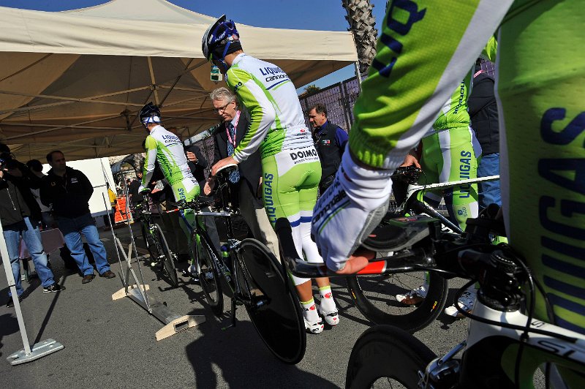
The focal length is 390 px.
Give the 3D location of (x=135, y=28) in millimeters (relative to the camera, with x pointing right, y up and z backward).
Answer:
(-1732, 1837, -4254)

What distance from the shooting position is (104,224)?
18.2 m

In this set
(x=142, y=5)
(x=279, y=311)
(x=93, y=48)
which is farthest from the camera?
(x=142, y=5)

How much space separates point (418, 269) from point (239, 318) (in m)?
2.95

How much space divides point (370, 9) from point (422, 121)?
31.6ft

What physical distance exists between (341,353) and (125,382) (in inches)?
61.9

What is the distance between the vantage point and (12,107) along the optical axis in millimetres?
6906

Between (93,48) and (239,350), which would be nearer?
(239,350)

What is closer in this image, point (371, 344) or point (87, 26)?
point (371, 344)

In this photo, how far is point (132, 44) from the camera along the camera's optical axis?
425 cm

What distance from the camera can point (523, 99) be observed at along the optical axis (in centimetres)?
67

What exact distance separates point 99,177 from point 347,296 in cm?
1861

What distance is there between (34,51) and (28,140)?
5.44 metres

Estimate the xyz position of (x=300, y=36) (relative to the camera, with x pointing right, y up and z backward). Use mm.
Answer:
(108, 2225, -5441)

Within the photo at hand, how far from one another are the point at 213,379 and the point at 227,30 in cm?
242

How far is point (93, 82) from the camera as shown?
7.25 m

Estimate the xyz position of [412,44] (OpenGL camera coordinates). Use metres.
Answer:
(0.19, 0.24, -0.60)

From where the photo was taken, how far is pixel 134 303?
184 inches

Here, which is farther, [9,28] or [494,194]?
[9,28]

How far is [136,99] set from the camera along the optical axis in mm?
8500

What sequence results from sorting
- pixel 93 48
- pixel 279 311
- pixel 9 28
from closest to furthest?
pixel 279 311 < pixel 9 28 < pixel 93 48

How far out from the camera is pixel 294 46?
540cm

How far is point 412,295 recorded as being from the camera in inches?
118
